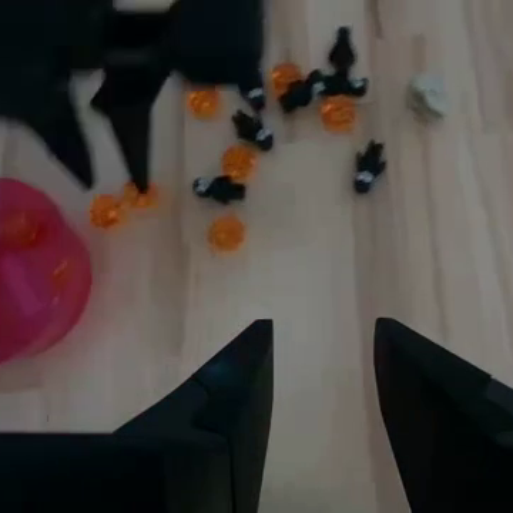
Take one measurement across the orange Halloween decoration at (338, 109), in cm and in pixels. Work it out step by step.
Real span ≈ 2.5 cm
Edges: (338, 96), (338, 131)
Apparent span = 131 − 96 = 35 px
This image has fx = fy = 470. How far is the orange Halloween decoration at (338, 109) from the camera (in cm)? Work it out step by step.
Distance = focal length × real span / apparent span = 470 × 2.5 / 35 = 33.6 cm
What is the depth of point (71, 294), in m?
0.31
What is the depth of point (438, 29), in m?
0.34
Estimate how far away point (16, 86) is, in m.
0.16
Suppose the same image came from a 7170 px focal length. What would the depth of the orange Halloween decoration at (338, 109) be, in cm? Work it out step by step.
Distance = focal length × real span / apparent span = 7170 × 2.5 / 35 = 512.1 cm
